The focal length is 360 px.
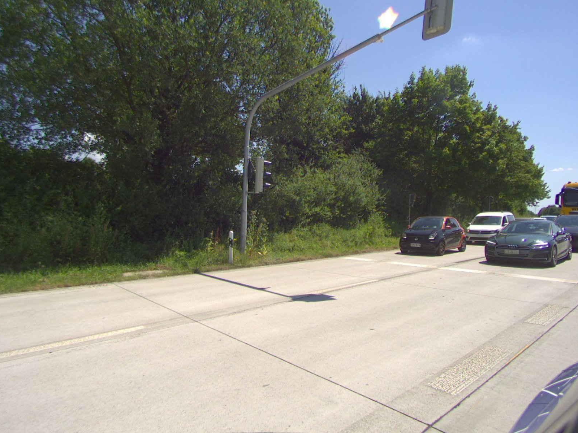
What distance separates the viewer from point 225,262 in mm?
11008

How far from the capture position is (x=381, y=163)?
97.8 ft

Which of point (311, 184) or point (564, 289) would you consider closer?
point (564, 289)

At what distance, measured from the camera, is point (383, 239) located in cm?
2124

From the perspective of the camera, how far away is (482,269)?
1041 cm

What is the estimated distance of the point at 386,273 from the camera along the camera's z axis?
963 cm

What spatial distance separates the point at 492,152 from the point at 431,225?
13.4m

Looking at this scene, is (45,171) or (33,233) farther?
(45,171)

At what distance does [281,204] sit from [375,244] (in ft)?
19.0

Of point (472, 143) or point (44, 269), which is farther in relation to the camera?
point (472, 143)

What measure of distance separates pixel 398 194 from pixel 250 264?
701 inches

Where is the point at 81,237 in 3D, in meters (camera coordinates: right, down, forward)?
(-6.90, 0.69, 11.52)

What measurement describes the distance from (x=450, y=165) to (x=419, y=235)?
12.5 meters

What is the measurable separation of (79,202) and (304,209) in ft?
32.8

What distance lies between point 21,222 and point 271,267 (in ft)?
24.7

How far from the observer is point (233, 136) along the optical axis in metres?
14.9

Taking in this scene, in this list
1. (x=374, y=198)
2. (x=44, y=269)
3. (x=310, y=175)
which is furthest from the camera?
(x=374, y=198)

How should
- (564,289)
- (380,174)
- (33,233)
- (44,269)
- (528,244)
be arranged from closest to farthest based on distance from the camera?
(564,289) → (44,269) → (33,233) → (528,244) → (380,174)

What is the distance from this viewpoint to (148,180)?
15.1 meters

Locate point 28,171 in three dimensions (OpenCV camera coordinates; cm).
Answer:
(-909, -149, 1192)

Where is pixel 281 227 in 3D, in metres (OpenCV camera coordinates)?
(-0.37, 0.50, 17.07)

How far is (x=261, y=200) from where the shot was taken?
16.3 metres

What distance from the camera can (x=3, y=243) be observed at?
10.0 metres
